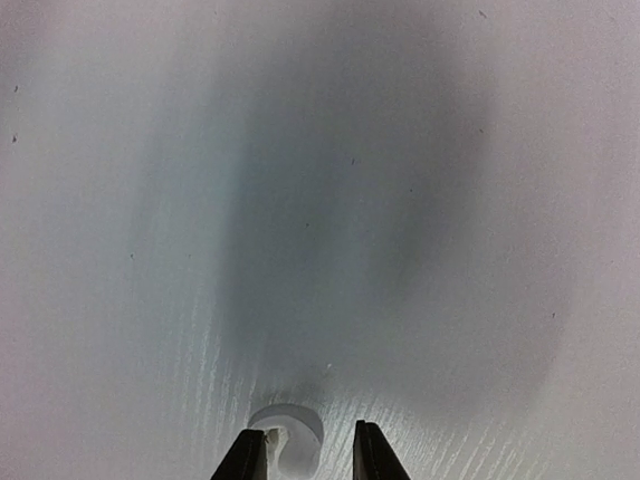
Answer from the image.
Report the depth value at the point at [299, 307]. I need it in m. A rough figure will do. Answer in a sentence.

The depth is 0.12 m.

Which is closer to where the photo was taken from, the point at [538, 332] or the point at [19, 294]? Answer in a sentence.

The point at [538, 332] is closer to the camera.

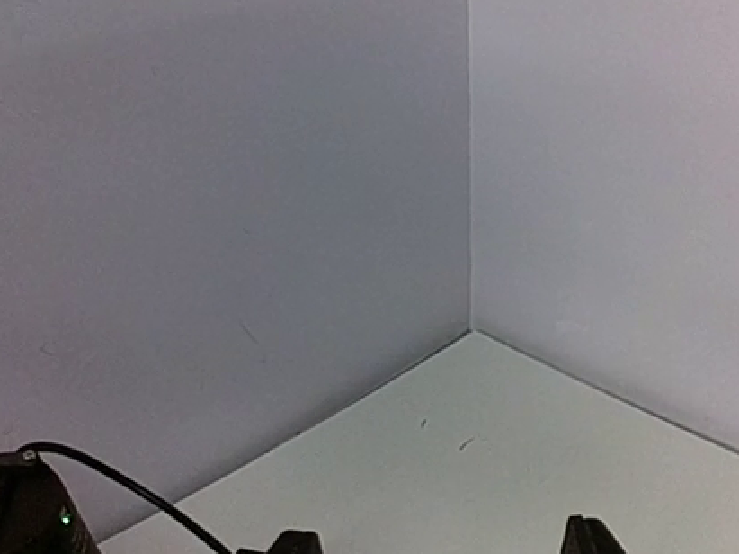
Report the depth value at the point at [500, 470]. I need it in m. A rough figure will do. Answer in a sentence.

The depth is 0.65 m.

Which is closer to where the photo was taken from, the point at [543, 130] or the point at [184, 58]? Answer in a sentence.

The point at [184, 58] is closer to the camera.

